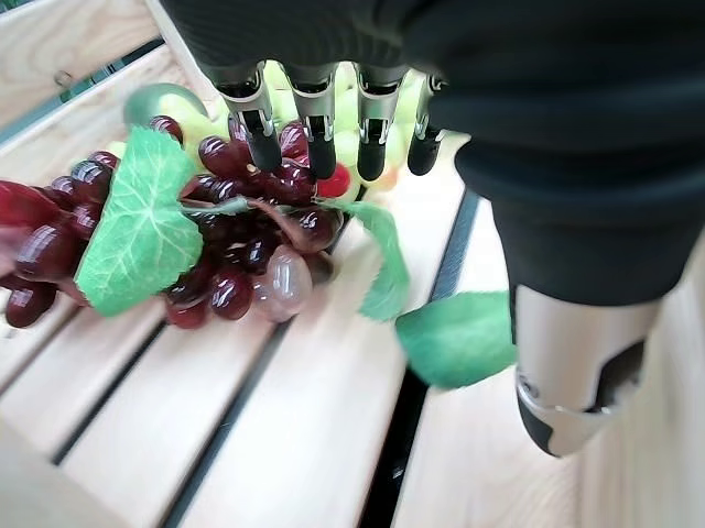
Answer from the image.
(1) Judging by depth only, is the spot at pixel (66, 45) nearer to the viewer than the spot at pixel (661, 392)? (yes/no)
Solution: No
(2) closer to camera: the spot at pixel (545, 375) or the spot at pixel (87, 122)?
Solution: The spot at pixel (545, 375)
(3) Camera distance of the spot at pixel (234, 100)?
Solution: 4.9in
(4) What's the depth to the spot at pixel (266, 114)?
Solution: 5.3in
